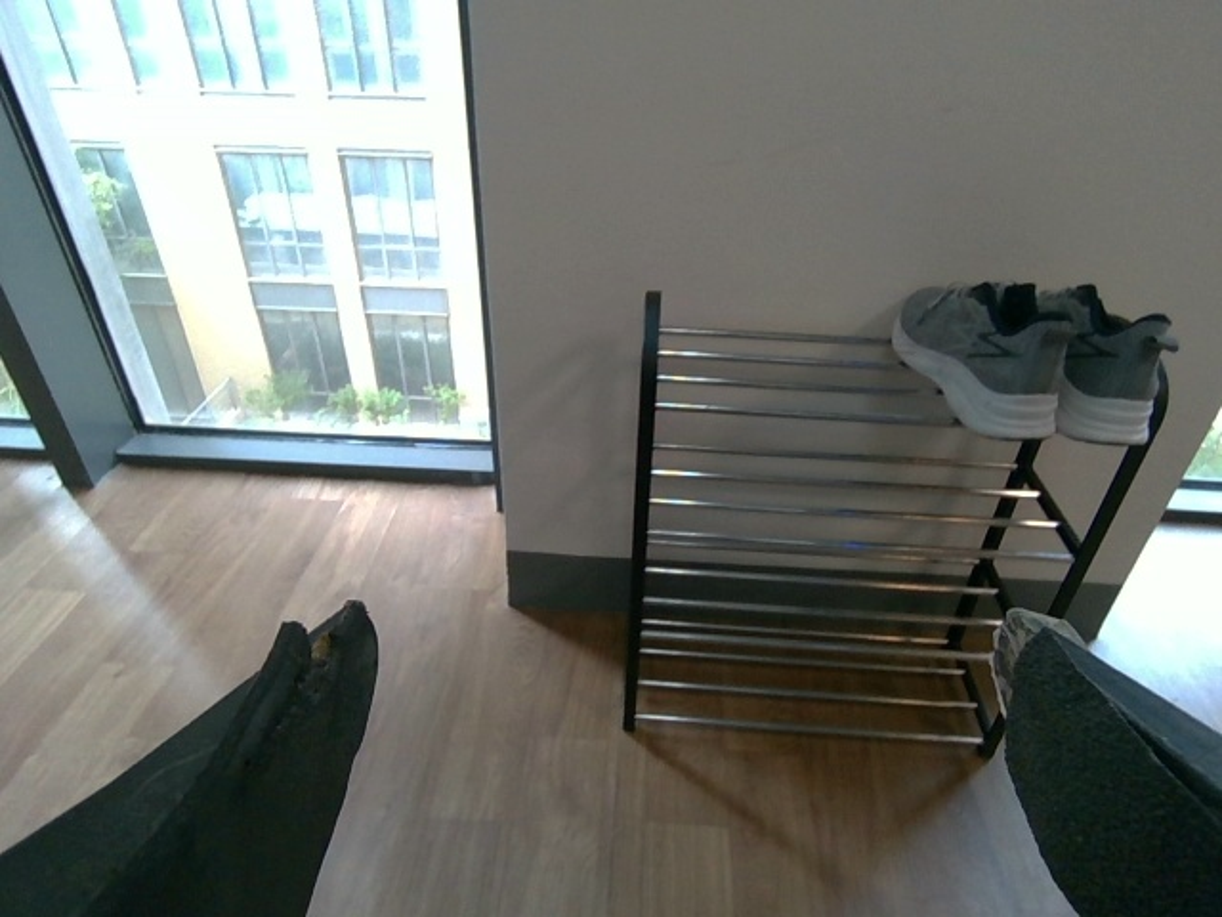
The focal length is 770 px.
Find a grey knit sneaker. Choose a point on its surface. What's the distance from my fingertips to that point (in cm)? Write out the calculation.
Where the fingertips would meet: at (676, 630), depth ≈ 10.2 cm
Grey knit sneaker: at (982, 339), depth ≈ 67.1 cm
Forward = object depth − fingertip depth = 67.1 − 10.2 = 56.9 cm
Right of the fingertips ≈ 32.1 cm
Down from the fingertips ≈ -13.7 cm
Total distance = √(forward² + right² + down²) = √(56.9² + 32.1² + (-13.7)²) = 66.8 cm
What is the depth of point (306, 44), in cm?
124.9
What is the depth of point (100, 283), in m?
1.498
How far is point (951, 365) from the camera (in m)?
0.706
